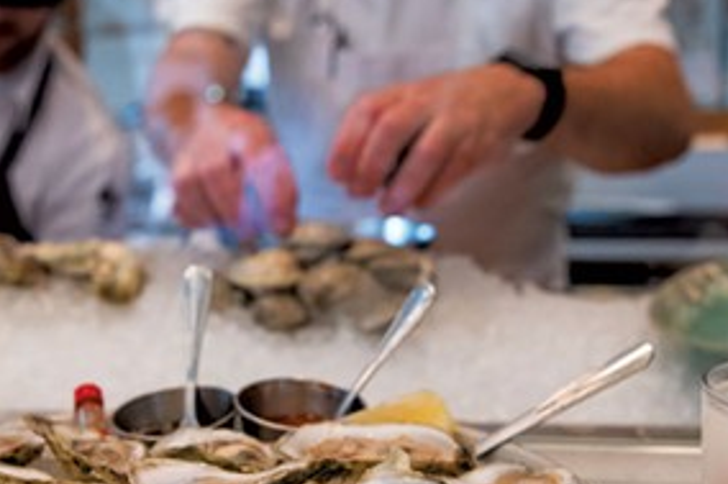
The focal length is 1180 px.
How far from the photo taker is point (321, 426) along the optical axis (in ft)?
1.95

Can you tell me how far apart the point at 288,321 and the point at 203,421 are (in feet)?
0.85

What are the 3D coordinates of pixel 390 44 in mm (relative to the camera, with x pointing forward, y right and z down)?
(1369, 31, -226)

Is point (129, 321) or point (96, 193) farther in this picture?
point (96, 193)

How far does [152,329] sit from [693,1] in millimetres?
1633

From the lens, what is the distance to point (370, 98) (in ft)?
3.36

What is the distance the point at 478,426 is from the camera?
802 mm

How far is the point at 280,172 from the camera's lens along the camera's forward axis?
111 cm

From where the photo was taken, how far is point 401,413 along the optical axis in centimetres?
62

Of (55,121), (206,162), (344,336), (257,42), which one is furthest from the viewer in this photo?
(55,121)

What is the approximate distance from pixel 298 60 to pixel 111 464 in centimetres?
90

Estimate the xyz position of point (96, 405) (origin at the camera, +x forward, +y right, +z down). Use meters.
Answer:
(0.66, -0.15, 0.09)

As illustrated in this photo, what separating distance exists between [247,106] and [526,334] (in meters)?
0.52

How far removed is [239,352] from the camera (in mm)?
905

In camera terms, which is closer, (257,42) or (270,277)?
(270,277)

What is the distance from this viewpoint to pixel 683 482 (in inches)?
29.4

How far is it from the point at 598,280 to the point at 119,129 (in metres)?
0.72

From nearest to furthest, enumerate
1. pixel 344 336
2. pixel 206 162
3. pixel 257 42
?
1. pixel 344 336
2. pixel 206 162
3. pixel 257 42

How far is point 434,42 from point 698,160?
120cm

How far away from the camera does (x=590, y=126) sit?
3.81 ft

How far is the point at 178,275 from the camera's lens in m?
1.06

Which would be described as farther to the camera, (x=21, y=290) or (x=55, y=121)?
(x=55, y=121)

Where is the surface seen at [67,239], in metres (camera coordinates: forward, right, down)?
(1.19, -0.30, 0.00)
